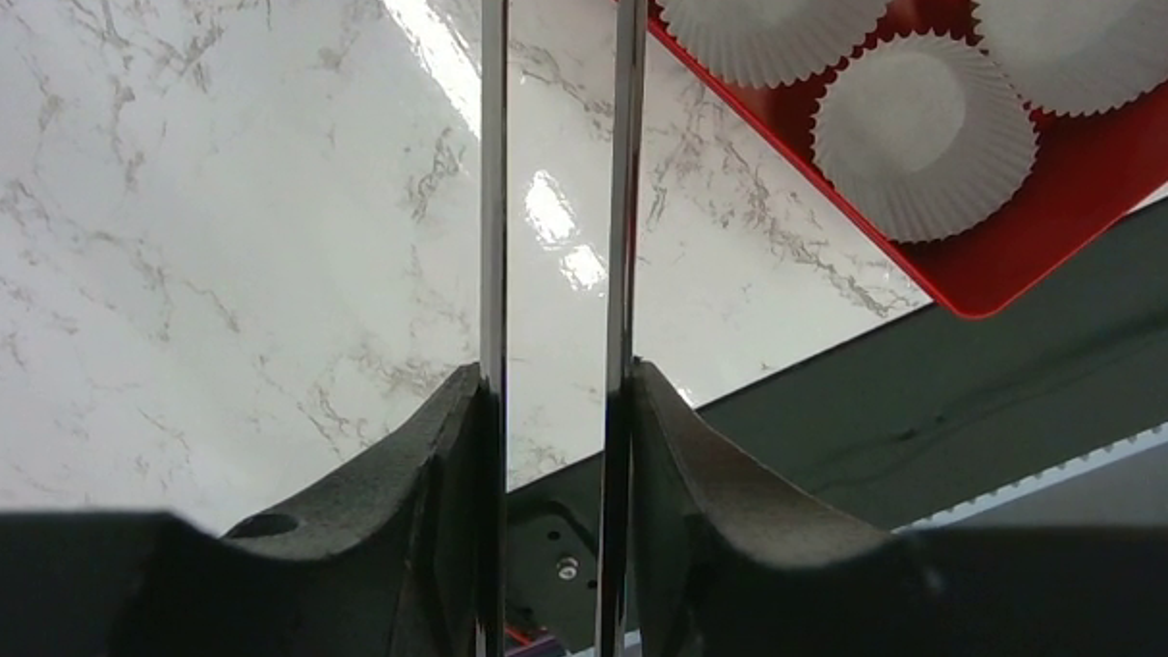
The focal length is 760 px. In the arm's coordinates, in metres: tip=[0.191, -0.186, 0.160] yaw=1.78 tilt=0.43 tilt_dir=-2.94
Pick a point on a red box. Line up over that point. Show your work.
Red box: pixel (1101, 164)
Spot straight below the gripper: (558, 156)
Error right in the image ≈ 0.180 m
Error up in the image ≈ 0.008 m
Image right, in the arm's axes = (cos(yaw), sin(yaw)) = (cos(1.78), sin(1.78)) = (-0.208, 0.978)
Image up, in the arm's axes = (-sin(yaw), cos(yaw)) = (-0.978, -0.208)
Move = error right × image right + error up × image up = 0.180 × (-0.208, 0.978) + 0.008 × (-0.978, -0.208) = (-0.045, 0.174) m
Goal = tip + move = (0.191, -0.186) + (-0.045, 0.174) = (0.146, -0.012) m
Distance to move = √((-0.045)² + 0.174²) = 0.180 m
Already lined up (within 0.02 m)? 0.180 ≥ 0.02, so no
